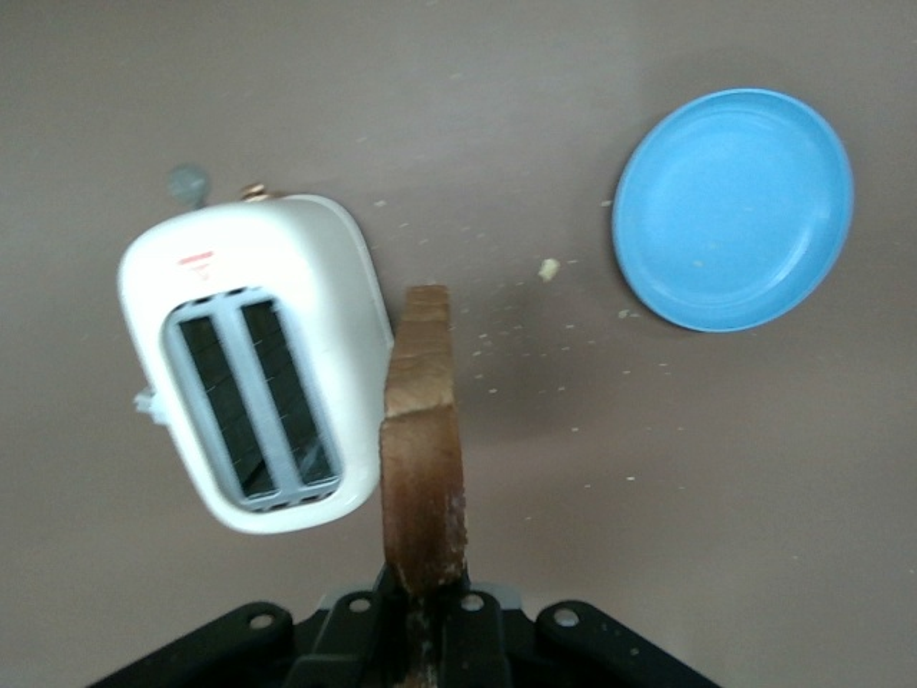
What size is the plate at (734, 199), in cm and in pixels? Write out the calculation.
Actual span ≈ 20.0 cm
Opposite edges: (642, 300), (824, 119)
Span in the image = √((824 − 642)² + (300 − 119)²) = 257 px
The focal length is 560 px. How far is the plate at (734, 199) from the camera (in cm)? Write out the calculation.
Distance from the camera = focal length × actual span ÷ span in the image = 560 × 20.0 ÷ 257 = 43.6 cm
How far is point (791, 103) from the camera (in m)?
0.440
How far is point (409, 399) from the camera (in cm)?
13.8
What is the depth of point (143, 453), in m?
0.542
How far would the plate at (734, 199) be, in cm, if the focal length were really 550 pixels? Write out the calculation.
Distance from the camera = focal length × actual span ÷ span in the image = 550 × 20.0 ÷ 257 = 42.8 cm
